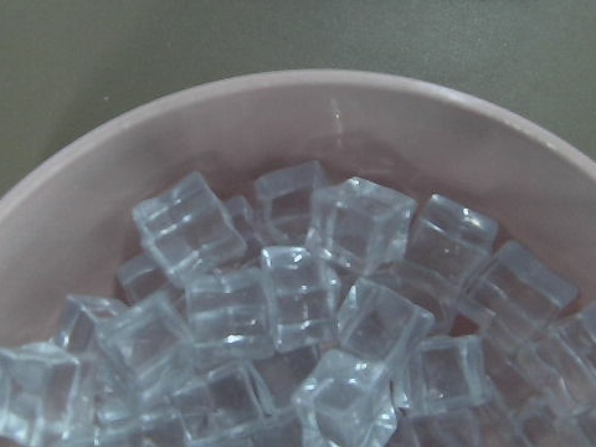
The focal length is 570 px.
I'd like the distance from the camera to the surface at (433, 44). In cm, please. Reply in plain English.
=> From the viewpoint of this photo, the surface at (433, 44) is 23.8 cm away.
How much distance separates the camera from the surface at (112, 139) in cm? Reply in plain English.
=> The surface at (112, 139) appears at a camera distance of 15.5 cm.
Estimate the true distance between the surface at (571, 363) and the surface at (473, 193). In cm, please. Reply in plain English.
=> The direct distance between the surface at (571, 363) and the surface at (473, 193) works out to 5.6 cm.
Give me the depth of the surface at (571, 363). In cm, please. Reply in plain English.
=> Seen from the camera, the surface at (571, 363) lies at a depth of 16.9 cm.
